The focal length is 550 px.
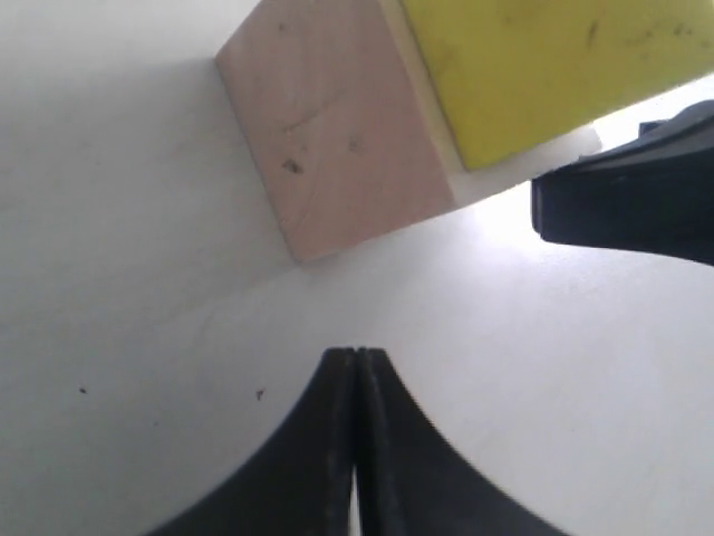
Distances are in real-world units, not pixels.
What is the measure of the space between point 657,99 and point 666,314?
169 millimetres

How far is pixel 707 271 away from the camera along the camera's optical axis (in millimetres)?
415

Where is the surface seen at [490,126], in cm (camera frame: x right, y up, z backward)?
(3.2, 2.7, -12.9)

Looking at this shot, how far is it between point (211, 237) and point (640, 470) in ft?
0.90

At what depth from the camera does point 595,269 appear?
1.052ft

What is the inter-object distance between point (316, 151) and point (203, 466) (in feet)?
0.33

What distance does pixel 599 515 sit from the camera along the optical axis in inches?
10.88

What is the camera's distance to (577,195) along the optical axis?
16.8cm

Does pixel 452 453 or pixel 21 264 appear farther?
pixel 21 264

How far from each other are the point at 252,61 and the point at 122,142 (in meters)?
0.05

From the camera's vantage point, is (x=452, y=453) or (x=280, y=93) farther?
(x=280, y=93)

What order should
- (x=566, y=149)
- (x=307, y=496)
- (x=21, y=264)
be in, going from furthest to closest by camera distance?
(x=566, y=149) > (x=21, y=264) > (x=307, y=496)

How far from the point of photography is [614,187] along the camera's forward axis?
0.16 m

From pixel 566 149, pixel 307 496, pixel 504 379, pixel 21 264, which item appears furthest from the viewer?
pixel 504 379

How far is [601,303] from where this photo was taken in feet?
1.04

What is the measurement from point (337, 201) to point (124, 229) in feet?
0.21

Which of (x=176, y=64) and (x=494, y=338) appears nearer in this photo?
(x=176, y=64)

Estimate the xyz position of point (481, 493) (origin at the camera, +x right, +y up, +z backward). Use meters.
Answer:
(0.015, -0.031, -0.068)

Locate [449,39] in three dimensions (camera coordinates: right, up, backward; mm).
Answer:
(22, 48, -131)

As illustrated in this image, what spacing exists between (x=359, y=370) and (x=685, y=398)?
13.25 inches

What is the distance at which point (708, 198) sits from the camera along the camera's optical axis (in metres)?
0.15

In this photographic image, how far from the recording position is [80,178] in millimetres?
160

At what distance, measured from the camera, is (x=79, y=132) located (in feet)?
0.53
